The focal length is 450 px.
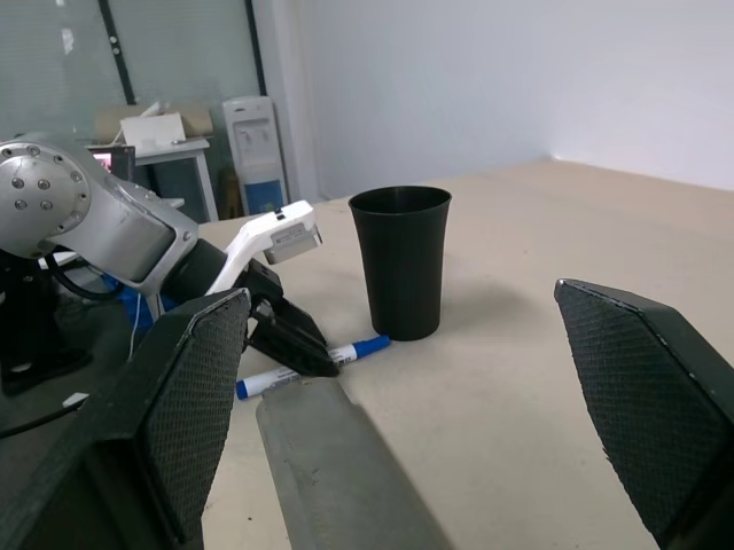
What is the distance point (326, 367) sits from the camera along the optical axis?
1.107ft

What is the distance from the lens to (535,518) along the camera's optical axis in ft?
0.734

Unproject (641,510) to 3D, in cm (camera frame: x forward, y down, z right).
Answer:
(7.3, 3.8, 4.4)

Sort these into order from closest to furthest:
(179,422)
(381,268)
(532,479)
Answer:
(179,422) → (532,479) → (381,268)

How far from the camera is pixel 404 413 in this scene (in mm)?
307

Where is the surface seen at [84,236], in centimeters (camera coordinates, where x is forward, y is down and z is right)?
(27.6, -2.2, -17.4)

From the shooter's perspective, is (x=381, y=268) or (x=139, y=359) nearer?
(x=139, y=359)

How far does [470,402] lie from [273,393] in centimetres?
13.2

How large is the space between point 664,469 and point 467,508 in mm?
192

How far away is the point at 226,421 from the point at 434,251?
0.290m

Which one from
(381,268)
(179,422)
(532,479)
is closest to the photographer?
(179,422)

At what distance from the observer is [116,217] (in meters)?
0.277

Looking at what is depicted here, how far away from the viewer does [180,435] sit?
0.214 feet

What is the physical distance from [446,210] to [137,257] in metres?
0.222

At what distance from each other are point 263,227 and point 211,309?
0.746 ft

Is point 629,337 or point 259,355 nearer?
point 629,337

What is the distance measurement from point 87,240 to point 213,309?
0.245m

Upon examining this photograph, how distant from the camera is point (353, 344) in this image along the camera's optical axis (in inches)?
14.57

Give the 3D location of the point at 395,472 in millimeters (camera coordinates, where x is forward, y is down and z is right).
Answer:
(236, 104, 15)

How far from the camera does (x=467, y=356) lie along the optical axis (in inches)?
14.03

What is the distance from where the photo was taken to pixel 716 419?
59 millimetres

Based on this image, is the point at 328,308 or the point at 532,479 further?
the point at 328,308

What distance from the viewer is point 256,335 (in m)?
0.315
